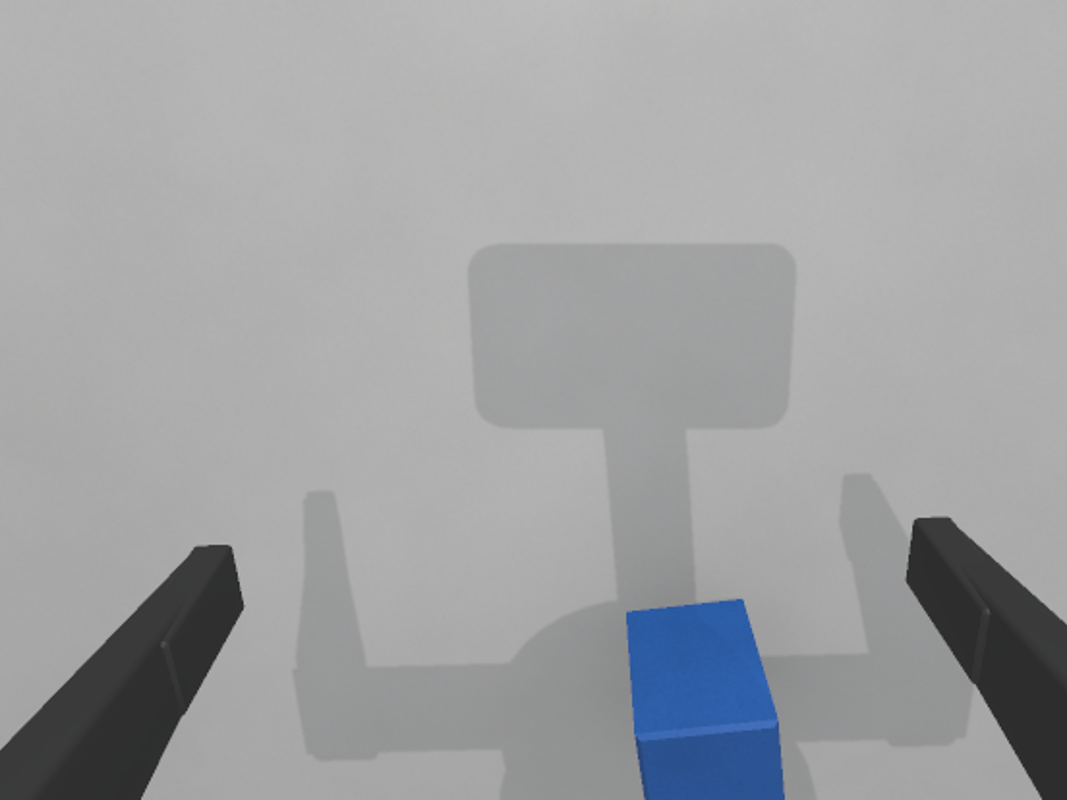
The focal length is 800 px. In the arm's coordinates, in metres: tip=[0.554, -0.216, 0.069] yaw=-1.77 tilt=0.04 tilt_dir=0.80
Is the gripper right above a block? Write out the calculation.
Block: at (702, 706)
Where the gripper would land: (578, 437)
Error right in the image ≈ 0.022 m
Error up in the image ≈ -0.040 m
Image right, in the arm's axes = (cos(yaw), sin(yaw)) = (cos(-1.77), sin(-1.77)) = (-0.198, -0.980)
Image up, in the arm's axes = (-sin(yaw), cos(yaw)) = (0.980, -0.198)
Move = error right × image right + error up × image up = 0.022 × (-0.198, -0.980) + (-0.040) × (0.980, -0.198) = (-0.044, -0.014) m
Target = tip + move = (0.554, -0.216) + (-0.044, -0.014) = (0.510, -0.230) m
Distance to move = √((-0.044)² + (-0.014)²) = 0.046 m
Lined up (within 0.02 m)? 0.046 ≥ 0.02, so no
